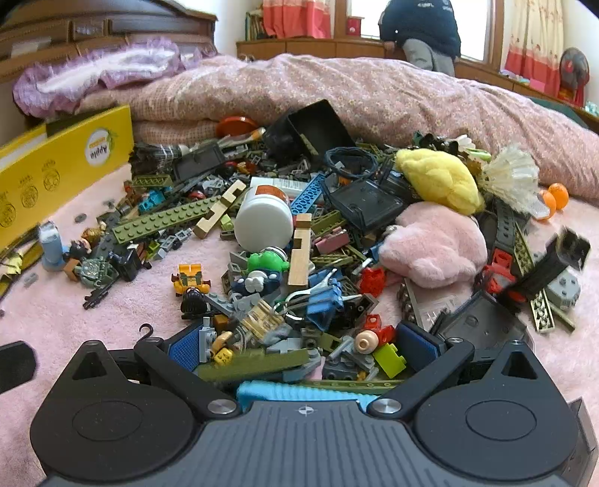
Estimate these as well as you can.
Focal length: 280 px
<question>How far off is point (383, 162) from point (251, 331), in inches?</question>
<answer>Close to 9 in.</answer>
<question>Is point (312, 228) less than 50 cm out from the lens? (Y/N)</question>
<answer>Y.</answer>
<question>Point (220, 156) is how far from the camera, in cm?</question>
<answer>I'd estimate 30 cm.</answer>
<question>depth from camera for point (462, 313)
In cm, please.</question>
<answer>Estimated at 14 cm.</answer>
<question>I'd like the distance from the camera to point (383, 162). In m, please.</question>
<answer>About 0.27 m from the camera.</answer>
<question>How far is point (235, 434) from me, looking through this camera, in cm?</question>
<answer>It's roughly 5 cm from the lens.</answer>
